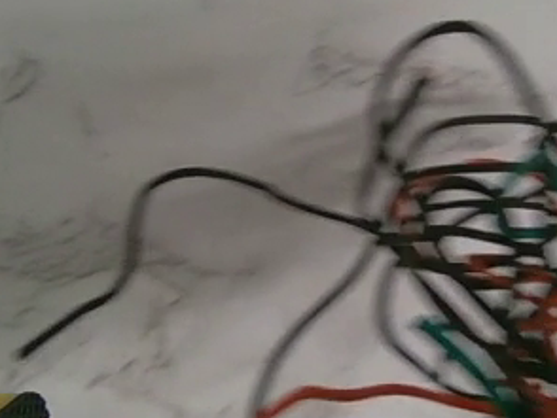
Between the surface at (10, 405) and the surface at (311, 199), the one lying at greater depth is the surface at (311, 199).
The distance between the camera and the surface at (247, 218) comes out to 209 mm.
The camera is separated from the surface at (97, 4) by 203 mm.
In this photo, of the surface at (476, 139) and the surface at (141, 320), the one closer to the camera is the surface at (141, 320).
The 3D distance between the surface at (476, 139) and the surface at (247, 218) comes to 85 mm.
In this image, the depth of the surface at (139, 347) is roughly 194 mm.
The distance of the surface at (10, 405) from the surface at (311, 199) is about 137 mm.
